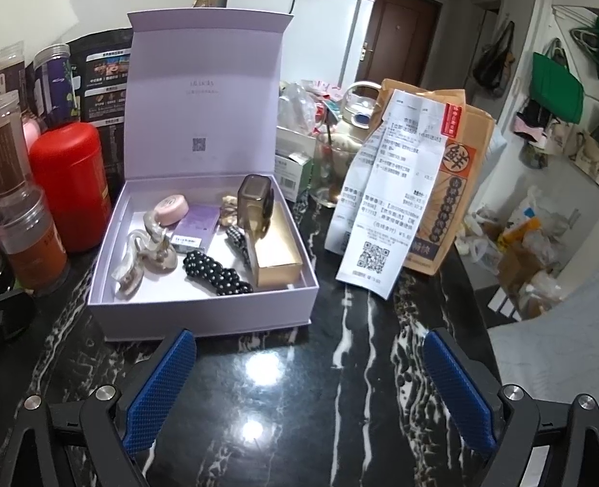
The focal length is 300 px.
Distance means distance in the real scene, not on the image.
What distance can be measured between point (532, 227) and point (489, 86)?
103.9 cm

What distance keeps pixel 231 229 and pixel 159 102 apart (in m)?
0.209

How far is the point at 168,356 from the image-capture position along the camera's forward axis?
0.283 feet

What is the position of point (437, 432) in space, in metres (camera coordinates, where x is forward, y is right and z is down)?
(0.226, 0.135, 0.187)

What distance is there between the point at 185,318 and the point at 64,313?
165 millimetres

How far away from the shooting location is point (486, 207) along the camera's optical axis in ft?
6.142

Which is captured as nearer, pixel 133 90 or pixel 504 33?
pixel 133 90

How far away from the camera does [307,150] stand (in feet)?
1.520

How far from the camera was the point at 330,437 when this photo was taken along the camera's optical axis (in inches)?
8.61

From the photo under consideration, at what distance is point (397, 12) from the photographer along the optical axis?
2.688 meters

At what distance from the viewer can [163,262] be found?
1.044 feet

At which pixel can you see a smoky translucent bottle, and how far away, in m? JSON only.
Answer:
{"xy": [255, 204], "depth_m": 0.291}

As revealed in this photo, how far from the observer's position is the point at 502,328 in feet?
2.193

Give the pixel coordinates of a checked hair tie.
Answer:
(237, 240)

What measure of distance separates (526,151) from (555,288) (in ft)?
3.204

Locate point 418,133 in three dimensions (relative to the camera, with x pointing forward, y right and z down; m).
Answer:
(0.310, 0.139, -0.129)

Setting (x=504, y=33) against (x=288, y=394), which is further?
(x=504, y=33)

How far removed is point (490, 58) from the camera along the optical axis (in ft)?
4.922

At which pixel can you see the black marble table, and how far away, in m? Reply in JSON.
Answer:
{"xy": [296, 420], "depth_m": 0.228}

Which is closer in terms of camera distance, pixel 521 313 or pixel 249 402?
pixel 249 402
